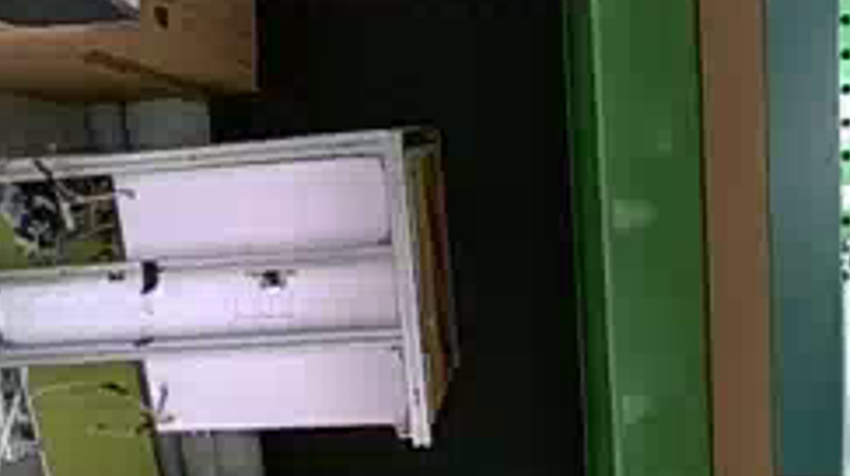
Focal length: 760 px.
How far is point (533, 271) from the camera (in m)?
1.257
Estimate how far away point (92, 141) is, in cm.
114.6
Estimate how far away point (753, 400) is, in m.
0.362
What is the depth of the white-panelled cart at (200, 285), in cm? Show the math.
Physical span ≈ 33.3 cm
Endpoints: (190, 152), (211, 431)
Apparent span = sqrt((211 - 190)^2 + (431 - 152)^2) = 280 px
Distance = focal length * physical span / apparent span = 760 * 33.3 / 280 = 90.4 cm
